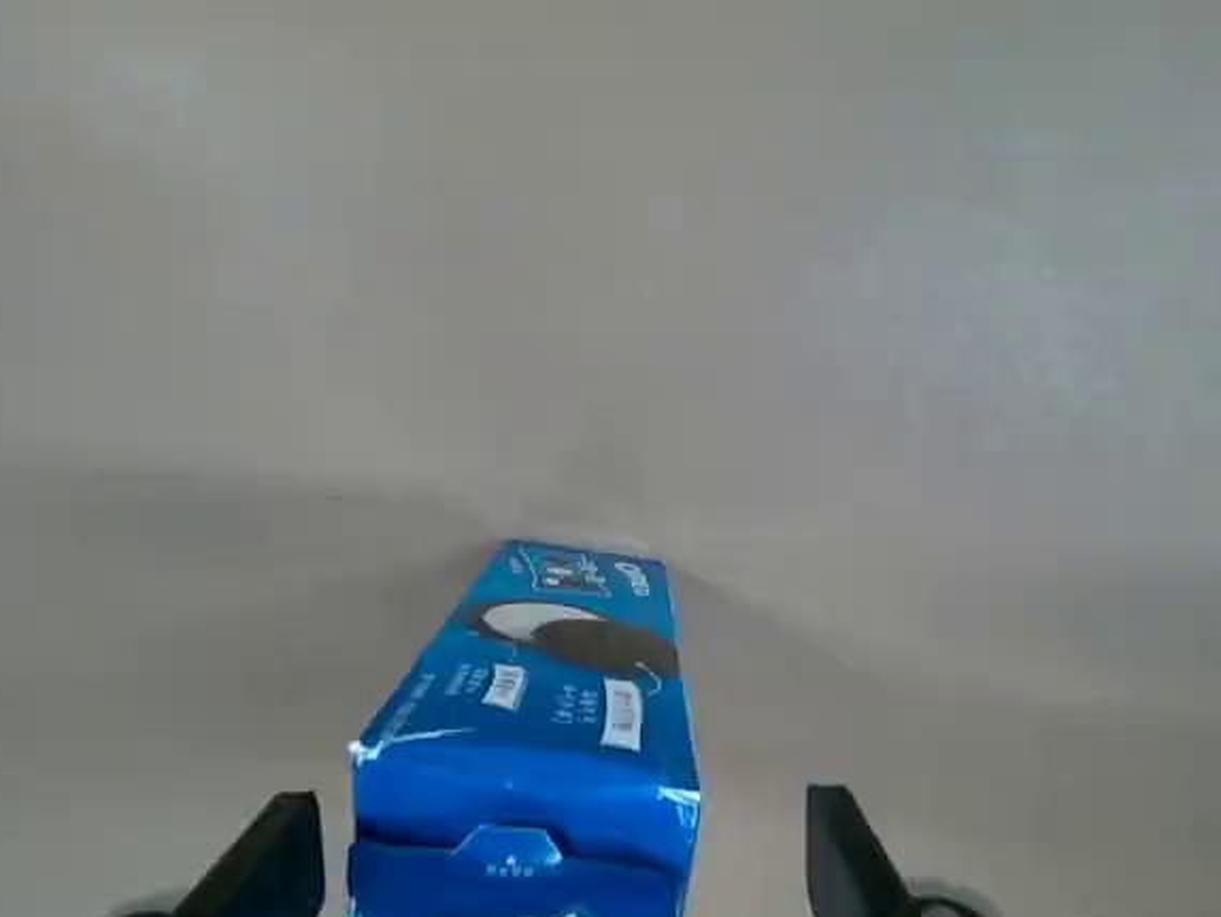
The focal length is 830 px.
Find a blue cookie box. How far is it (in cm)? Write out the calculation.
Location: (539, 737)
Edge pixels: (352, 771), (700, 792)
Size in the image = sqrt((700 - 352)^2 + (792 - 771)^2) = 349 px
Physical size: about 5.9 cm
Distance from the camera = focal length * physical size / size in the image = 830 * 5.9 / 349 = 14.0 cm
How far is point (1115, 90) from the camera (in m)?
0.284
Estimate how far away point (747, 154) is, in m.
0.291
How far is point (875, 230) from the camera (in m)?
0.293
